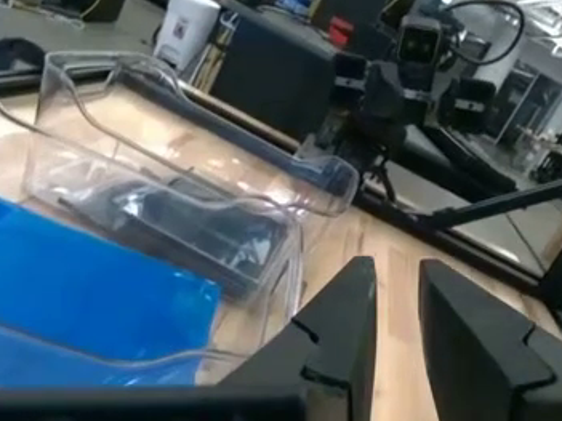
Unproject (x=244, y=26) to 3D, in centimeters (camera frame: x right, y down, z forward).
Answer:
(-6.9, -35.9, 101.4)

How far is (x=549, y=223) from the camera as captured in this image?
684mm

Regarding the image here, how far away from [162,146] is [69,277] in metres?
0.24

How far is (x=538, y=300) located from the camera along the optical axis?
658 millimetres

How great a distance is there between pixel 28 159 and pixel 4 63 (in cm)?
23.0

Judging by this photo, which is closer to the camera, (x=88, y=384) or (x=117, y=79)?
(x=88, y=384)

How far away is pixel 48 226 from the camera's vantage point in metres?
0.35

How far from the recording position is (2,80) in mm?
508

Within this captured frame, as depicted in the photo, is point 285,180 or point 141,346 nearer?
point 141,346

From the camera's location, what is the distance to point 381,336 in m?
0.41

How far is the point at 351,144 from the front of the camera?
0.68 m

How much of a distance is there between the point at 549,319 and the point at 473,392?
0.64 m

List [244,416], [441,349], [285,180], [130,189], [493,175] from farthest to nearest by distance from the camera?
[493,175], [285,180], [130,189], [441,349], [244,416]

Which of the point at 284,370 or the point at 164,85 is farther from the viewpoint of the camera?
the point at 164,85

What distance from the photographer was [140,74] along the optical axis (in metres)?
0.62

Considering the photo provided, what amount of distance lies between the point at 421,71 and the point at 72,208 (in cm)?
37.2

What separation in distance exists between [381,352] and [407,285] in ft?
0.45

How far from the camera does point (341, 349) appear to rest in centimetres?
6.8

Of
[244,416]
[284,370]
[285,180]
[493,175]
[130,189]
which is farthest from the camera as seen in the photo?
[493,175]

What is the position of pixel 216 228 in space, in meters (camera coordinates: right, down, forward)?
(-0.045, 0.013, 0.392)

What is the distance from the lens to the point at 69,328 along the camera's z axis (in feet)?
0.95

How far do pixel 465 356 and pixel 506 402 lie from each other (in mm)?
14

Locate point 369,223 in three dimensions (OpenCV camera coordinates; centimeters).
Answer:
(10.6, 1.5, 61.4)
